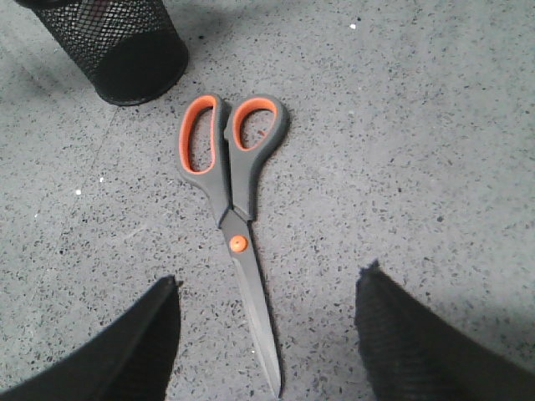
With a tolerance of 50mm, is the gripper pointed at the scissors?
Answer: yes
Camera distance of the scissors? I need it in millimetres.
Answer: 259mm, roughly.
